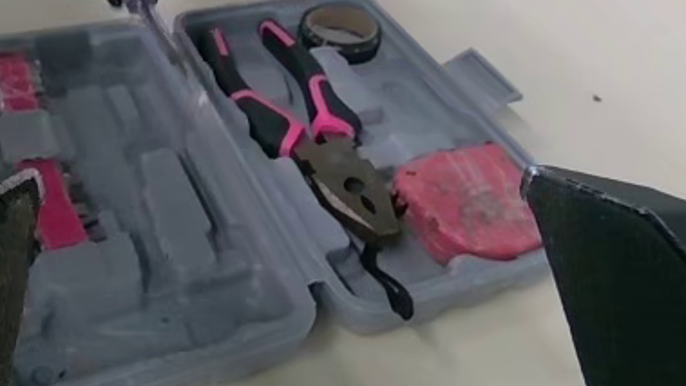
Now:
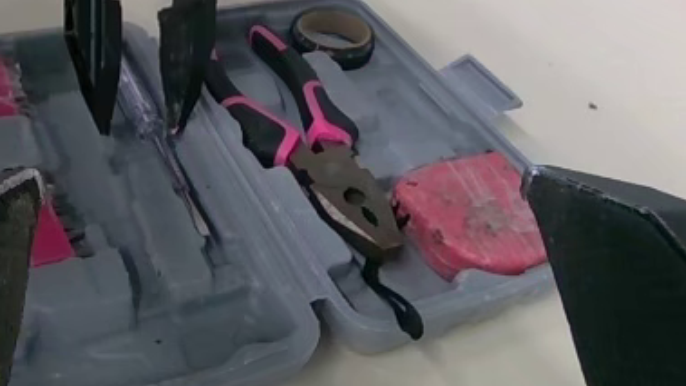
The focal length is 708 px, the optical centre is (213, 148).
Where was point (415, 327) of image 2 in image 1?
[406, 309]
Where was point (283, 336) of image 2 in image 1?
[281, 316]
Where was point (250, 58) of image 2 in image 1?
[260, 53]
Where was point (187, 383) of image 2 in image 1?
[190, 357]
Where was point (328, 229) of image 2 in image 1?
[328, 216]
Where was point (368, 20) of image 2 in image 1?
[375, 16]
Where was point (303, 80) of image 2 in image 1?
[309, 74]
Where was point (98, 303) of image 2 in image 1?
[110, 284]
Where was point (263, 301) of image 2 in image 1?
[264, 283]
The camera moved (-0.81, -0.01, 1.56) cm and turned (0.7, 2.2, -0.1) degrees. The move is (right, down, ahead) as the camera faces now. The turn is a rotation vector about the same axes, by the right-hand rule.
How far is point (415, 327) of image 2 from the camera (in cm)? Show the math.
Match in image 1: (406, 309)
Lens distortion: small
Corrected for the turn = (406, 309) rotated by (-0.7, -2.2, 0.1) degrees = (377, 317)
Shift in x = 377 - 415 = -38 px
Pixels from centre = 377 - 213 = 164 px
Depth = (focal length * move right - pixels from centre * move ahead) / shift = (708 * (-0.81) - 164 * 1.56) / (-38) = (-573.48 - 255.84) / (-38) = -829.32 / (-38) = 21.8 cm
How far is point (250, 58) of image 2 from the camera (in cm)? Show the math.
Match in image 1: (260, 53)
Lens distortion: small
Corrected for the turn = (260, 53) rotated by (-0.7, -2.2, 0.1) degrees = (233, 62)
Shift in x = 233 - 250 = -17 px
Pixels from centre = 233 - 213 = 20 px
Depth = (focal length * move right - pixels from centre * move ahead) / shift = (708 * (-0.81) - 20 * 1.56) / (-17) = (-573.48 - 31.2) / (-17) = -604.68 / (-17) = 35.6 cm
